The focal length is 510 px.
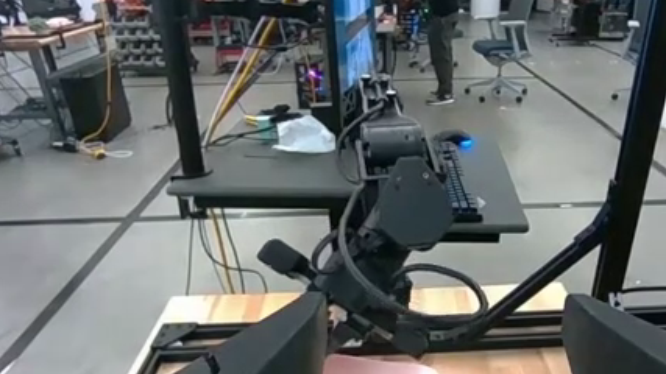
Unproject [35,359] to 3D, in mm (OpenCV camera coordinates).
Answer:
(-1166, 685, 2105)

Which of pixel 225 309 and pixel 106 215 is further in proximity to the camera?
pixel 106 215

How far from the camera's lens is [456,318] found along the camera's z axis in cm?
79.5

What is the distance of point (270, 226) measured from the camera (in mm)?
2708

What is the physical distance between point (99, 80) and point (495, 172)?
12.083 ft

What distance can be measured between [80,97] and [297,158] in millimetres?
3482

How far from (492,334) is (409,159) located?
50.2 centimetres

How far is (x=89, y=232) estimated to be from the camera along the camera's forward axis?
3009 millimetres

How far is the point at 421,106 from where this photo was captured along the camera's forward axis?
15.298 feet

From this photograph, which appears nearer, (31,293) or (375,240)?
(375,240)

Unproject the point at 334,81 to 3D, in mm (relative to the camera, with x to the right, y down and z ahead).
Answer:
(7, -220, 1092)

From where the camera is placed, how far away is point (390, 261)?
434 mm

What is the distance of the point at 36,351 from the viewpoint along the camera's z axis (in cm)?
215.1

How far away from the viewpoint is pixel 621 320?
0.082 meters

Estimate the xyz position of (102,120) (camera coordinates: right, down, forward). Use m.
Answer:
(-1.770, -0.503, 4.235)

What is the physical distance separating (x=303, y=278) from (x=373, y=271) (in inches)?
3.48

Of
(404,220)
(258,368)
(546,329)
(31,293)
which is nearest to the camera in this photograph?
(258,368)

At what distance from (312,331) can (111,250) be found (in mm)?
2970

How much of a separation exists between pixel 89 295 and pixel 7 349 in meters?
0.381

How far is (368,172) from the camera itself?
48.1 centimetres

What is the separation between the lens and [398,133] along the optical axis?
19.34 inches

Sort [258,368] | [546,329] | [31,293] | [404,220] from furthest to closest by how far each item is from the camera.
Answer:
[31,293] > [546,329] > [404,220] > [258,368]

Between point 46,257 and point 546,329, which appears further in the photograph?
point 46,257
